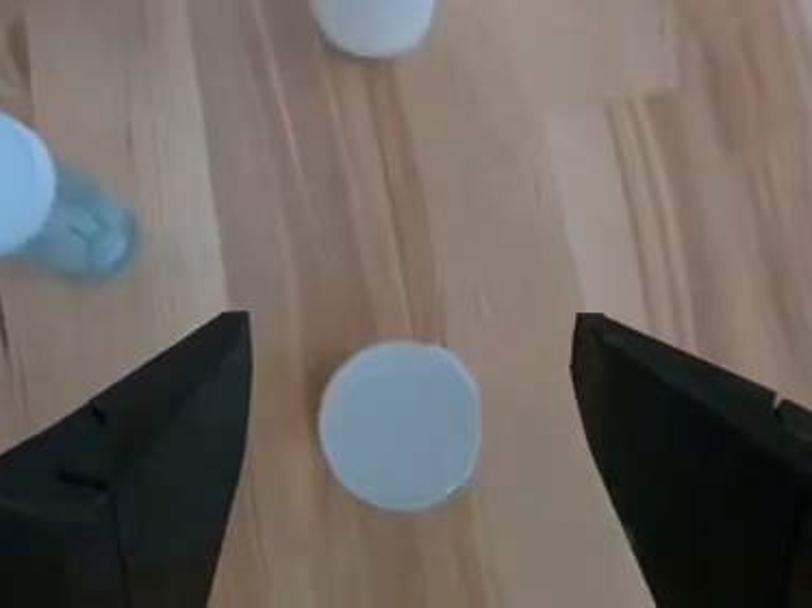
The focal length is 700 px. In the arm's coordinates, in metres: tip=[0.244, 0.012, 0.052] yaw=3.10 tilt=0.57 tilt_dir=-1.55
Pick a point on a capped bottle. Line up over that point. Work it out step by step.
Capped bottle: at (396, 424)
Spot straight below the gripper: (418, 341)
Gap right in the picture ~ -0.003 m
Gap up in the picture ~ -0.013 m
Picture right, in the arm's axes = (cos(yaw), sin(yaw)) = (cos(3.10), sin(3.10)) = (-0.999, 0.042)
Picture up, in the arm's axes = (-sin(yaw), cos(yaw)) = (-0.042, -0.999)
Move = gap right * picture right + gap up * picture up = -0.003 * (-0.999, 0.042) + (-0.013) * (-0.042, -0.999) = (0.004, 0.013) m
Target = tip + move = (0.244, 0.012) + (0.004, 0.013) = (0.248, 0.025) m
Distance to move = sqrt(0.004**2 + 0.013**2) = 0.014 m
Lined up before the move (within 0.02 m)? 0.014 < 0.02, so yes
